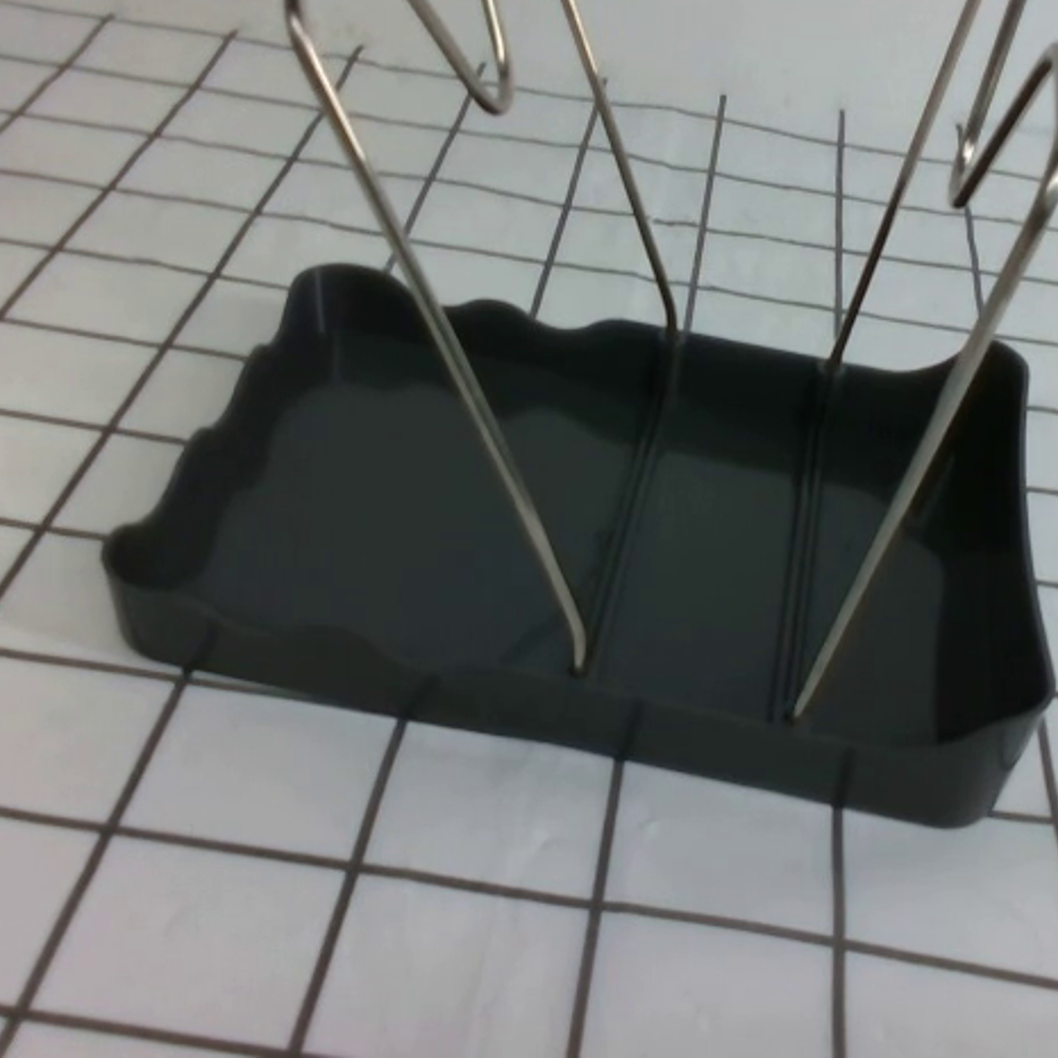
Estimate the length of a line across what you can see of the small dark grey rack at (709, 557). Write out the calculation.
True size ≈ 23.0 cm
Opposite edges: (246, 367), (1022, 398)
Apparent size = √((1022 - 246)² + (398 - 367)²) = 777 px
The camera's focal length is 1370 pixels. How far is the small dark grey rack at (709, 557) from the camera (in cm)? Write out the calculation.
Depth = focal length · true size / apparent size = 1370 · 23.0 / 777 = 40.6 cm
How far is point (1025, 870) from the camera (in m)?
0.323
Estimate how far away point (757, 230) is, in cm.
51.6
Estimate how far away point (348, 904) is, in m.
0.291
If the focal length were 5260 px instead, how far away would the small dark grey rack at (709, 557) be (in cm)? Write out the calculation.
Depth = focal length · true size / apparent size = 5260 · 23.0 / 777 = 155.7 cm
